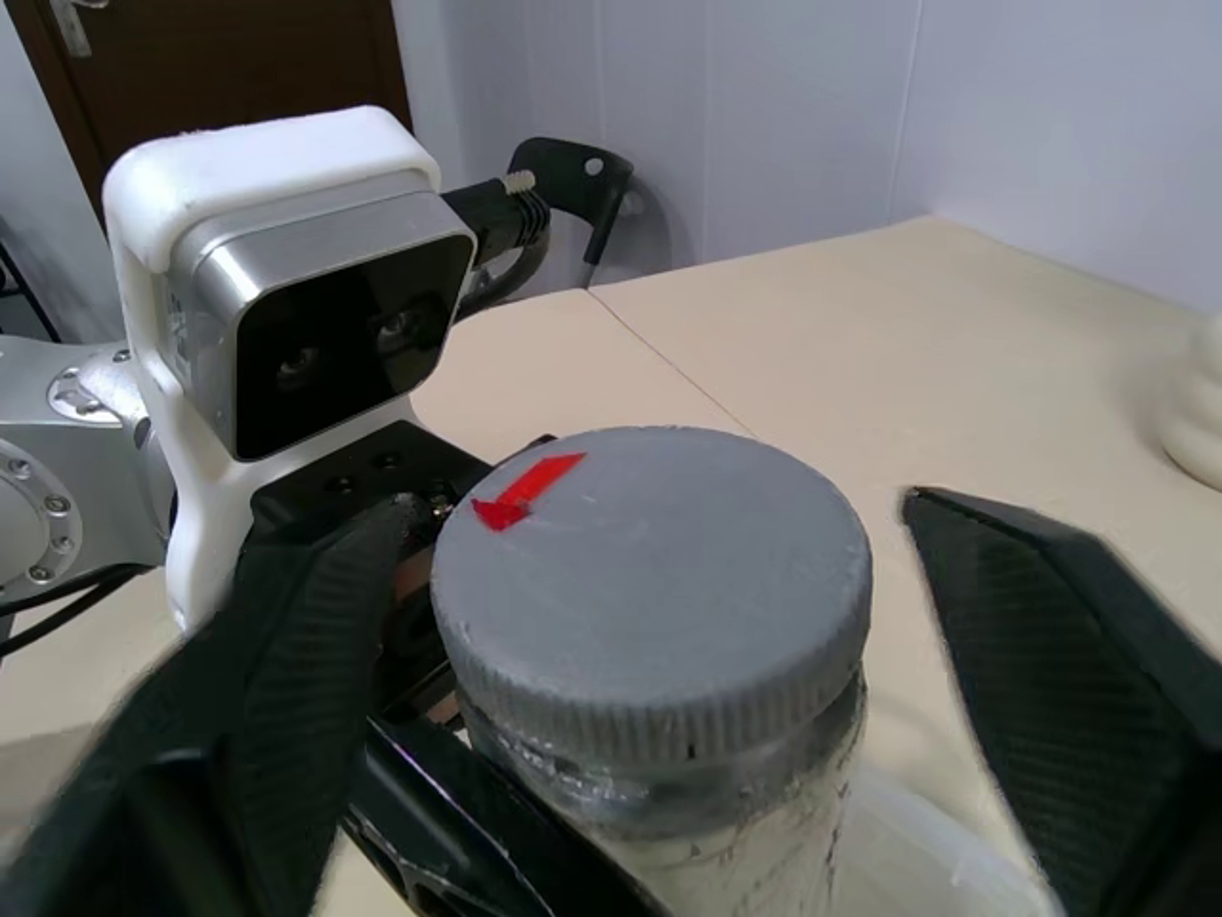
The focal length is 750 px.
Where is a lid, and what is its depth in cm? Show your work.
Location: (659, 606)
Edges: (434, 597), (869, 597)
Apparent size = 869 - 434 = 435 px
Physical size ≈ 4.7 cm
Distance = focal length × physical size / apparent size = 750 × 4.7 / 435 = 8.1 cm
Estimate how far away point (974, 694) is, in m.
0.082
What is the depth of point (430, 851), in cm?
8.2
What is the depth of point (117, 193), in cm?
9.9
